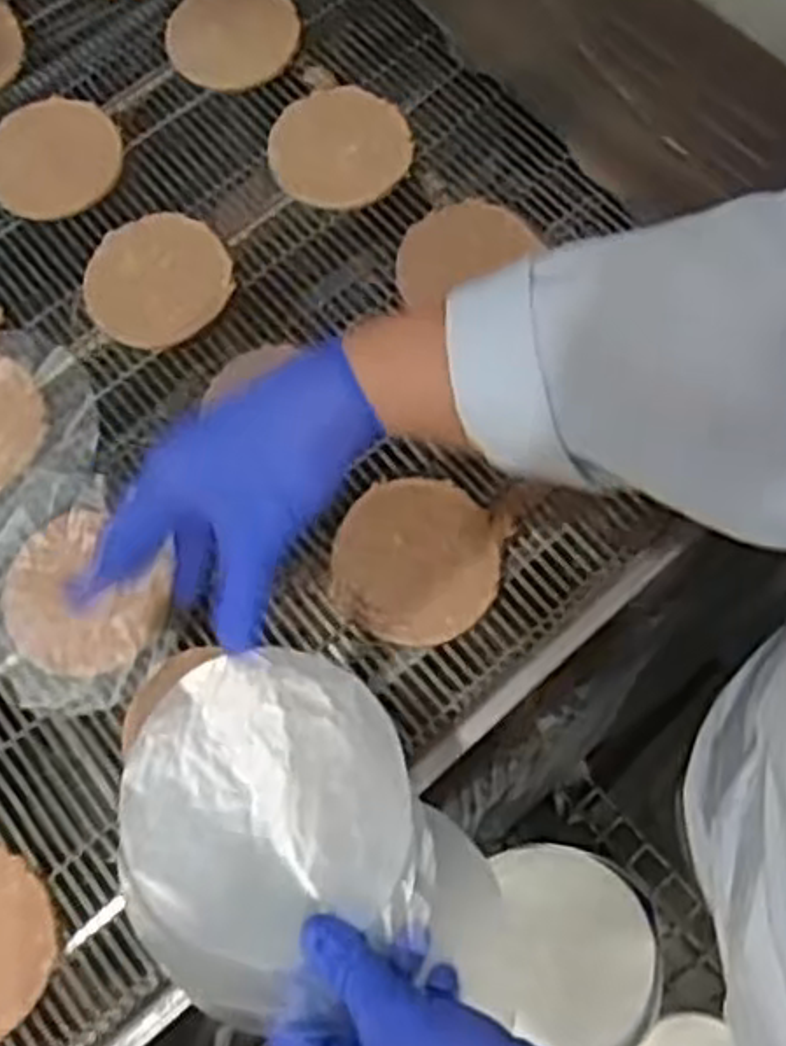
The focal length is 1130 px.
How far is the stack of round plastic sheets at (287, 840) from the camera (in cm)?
46.5
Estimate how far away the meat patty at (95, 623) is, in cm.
57.9
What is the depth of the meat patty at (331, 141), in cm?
68.5
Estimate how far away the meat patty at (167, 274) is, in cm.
66.0
